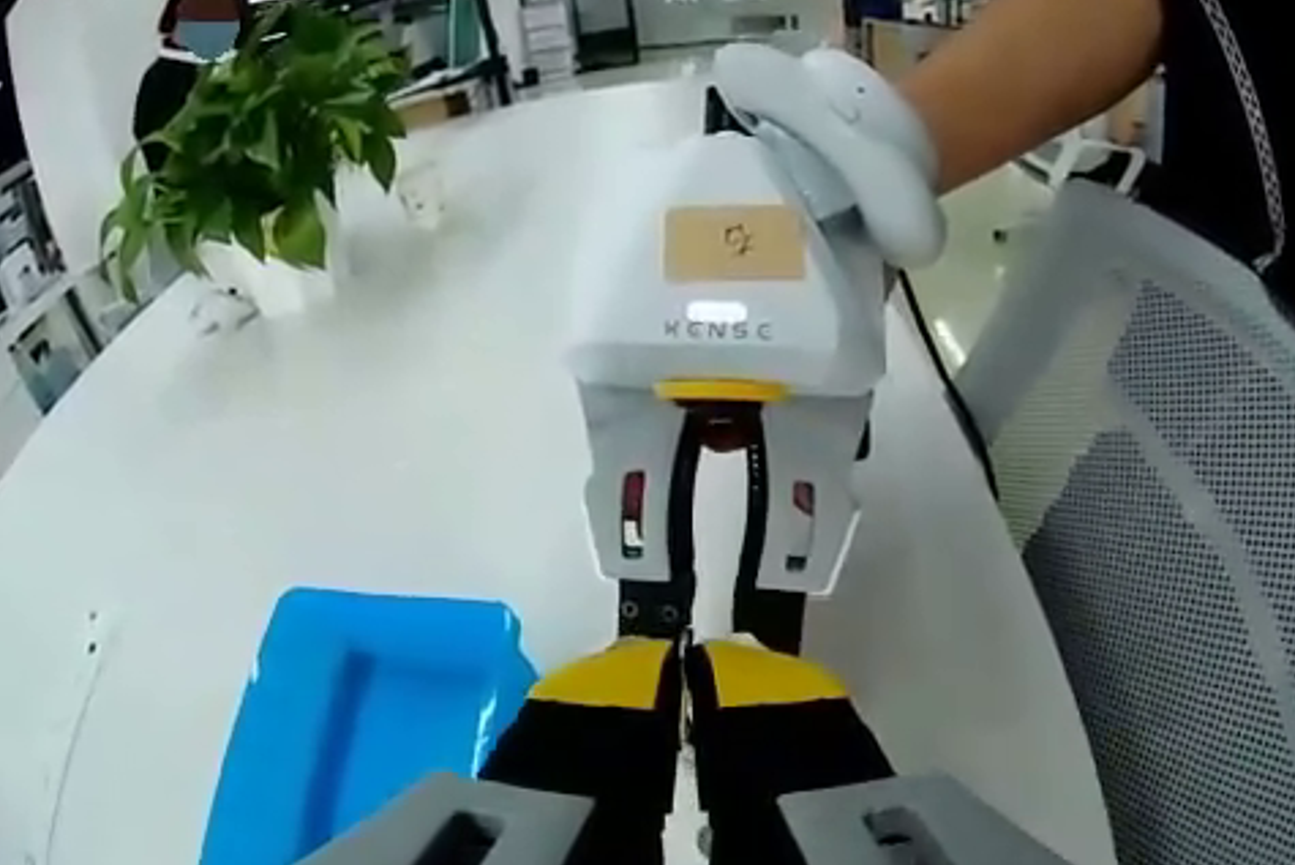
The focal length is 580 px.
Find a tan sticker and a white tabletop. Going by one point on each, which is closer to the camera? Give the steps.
Tan sticker: at (732, 241), depth: about 10.2 cm
White tabletop: at (440, 421), depth: about 37.6 cm
Depths: 10.2 < 37.6
Closer to the camera: tan sticker
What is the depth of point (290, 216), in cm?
45.0
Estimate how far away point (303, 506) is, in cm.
31.6
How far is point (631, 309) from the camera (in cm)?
10.3
